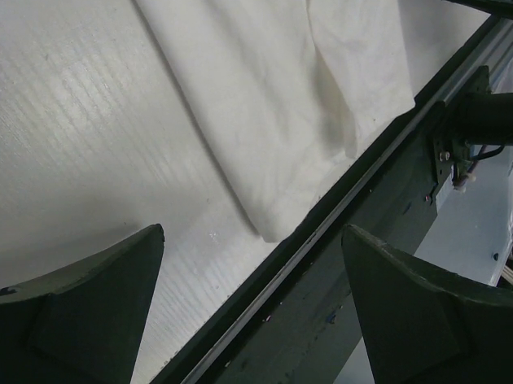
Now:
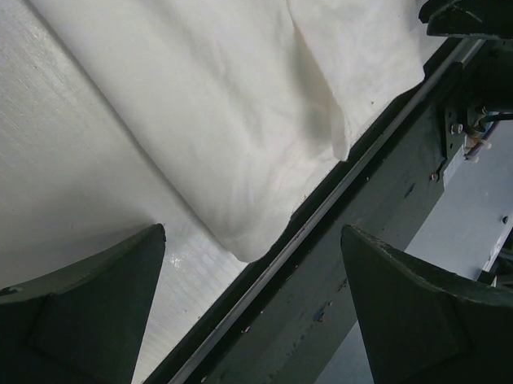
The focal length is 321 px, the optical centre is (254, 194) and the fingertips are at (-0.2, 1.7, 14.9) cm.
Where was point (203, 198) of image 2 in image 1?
[242, 176]
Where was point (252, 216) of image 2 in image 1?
[280, 200]
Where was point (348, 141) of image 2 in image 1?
[358, 143]
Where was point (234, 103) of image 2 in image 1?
[269, 103]
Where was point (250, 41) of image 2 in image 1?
[283, 56]
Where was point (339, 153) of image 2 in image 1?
[351, 152]
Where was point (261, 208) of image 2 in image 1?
[287, 194]
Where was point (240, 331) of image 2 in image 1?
[262, 320]
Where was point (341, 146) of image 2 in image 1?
[353, 146]
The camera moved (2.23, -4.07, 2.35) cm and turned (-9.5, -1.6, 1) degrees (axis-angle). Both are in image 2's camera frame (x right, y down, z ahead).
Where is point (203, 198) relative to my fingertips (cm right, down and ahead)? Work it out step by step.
In image 1: (242, 176)
Lens distortion: small
With the camera's turn undone = (242, 176) rotated by (9.5, 1.6, -1) degrees = (250, 122)
Shift in y = 122 - 198 = -76 px
Pixels from centre = 122 - 194 = -72 px
Depth = (focal length × move down - pixels from centre × move ahead) / shift = (321 × (-4.07) - (-72) × 2.35) / (-76) = (-1306.47 - (-169.2)) / (-76) = -1137.27 / (-76) = 15.0 cm
Right of the camera = (x - centre x) × depth / focal length = (203 - 254) × 15.0 / 321 = -2.4 cm
Down from the camera = (y - centre y) × depth / focal length = (198 - 194) × 15.0 / 321 = 0.2 cm
Offset = (right, down, depth) - fingertips = (-2.4, 0.2, 15.0) - (-0.2, 1.7, 14.9) = (-2.2, -1.5, 0.1) cm
If I closed now, would that point be between the fingertips? maybe
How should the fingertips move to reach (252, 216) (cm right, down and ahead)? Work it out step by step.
In image 1: (280, 200)
Lens distortion: small
With the camera's turn undone = (280, 200) rotated by (9.5, 1.6, -1) degrees = (289, 146)
Shift in y = 146 - 216 = -70 px
Pixels from centre = 146 - 194 = -48 px
Depth = (focal length × move down - pixels from centre × move ahead) / shift = (321 × (-4.07) - (-48) × 2.35) / (-70) = (-1306.47 - (-112.8)) / (-70) = -1193.67 / (-70) = 17.1 cm
Right of the camera = (x - centre x) × depth / focal length = (252 - 254) × 17.1 / 321 = -0.1 cm
Down from the camera = (y - centre y) × depth / focal length = (216 - 194) × 17.1 / 321 = 1.2 cm
Offset = (right, down, depth) - fingertips = (-0.1, 1.2, 17.1) - (-0.2, 1.7, 14.9) = (0.1, -0.5, 2.2) cm
If I closed now, would that point be between the fingertips? no
